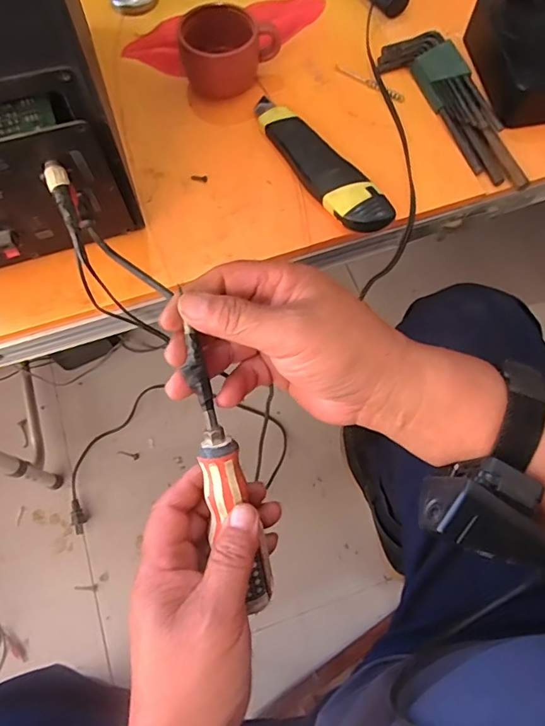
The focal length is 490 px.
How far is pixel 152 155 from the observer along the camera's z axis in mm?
399

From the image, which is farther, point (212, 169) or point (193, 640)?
point (212, 169)

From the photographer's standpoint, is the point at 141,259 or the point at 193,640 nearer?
the point at 193,640

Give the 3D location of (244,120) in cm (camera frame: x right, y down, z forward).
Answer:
(-2.4, -20.7, 41.3)

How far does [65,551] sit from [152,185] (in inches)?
25.22

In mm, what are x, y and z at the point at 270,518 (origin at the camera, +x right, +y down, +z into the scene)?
(-1, 101, 315)

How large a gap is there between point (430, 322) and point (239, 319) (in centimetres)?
27.2

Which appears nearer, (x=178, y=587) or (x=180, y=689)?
(x=180, y=689)

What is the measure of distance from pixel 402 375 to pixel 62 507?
2.402ft

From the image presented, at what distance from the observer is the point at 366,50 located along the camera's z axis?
43.6cm

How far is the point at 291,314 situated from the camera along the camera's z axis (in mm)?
244

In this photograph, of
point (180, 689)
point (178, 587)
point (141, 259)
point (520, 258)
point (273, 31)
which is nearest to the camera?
point (180, 689)

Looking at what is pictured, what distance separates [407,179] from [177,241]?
0.621ft

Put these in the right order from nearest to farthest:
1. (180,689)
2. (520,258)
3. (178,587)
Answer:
(180,689) → (178,587) → (520,258)

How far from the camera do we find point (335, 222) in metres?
0.374

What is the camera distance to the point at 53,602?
29.90 inches

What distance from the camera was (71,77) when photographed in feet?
0.837

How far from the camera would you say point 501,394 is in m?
0.255

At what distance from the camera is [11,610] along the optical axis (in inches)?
29.80

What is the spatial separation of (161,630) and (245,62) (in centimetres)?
41.6

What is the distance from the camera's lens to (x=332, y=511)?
806 mm

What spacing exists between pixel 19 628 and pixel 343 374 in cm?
77.5

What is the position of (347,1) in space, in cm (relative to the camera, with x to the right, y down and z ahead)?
(7.2, -35.0, 47.1)
